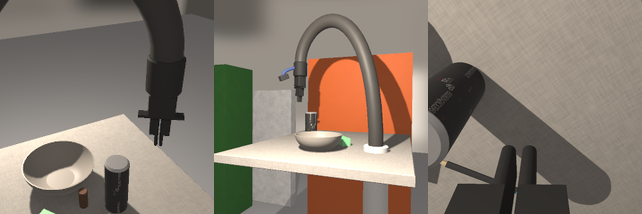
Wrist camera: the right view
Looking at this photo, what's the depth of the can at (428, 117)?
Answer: About 161 mm
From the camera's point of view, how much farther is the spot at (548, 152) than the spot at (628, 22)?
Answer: About 67 mm
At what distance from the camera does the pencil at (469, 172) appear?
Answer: About 331 mm
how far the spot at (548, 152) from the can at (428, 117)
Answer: About 196 mm
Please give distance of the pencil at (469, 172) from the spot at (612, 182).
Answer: About 202 mm
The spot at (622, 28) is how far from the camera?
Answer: About 262 mm
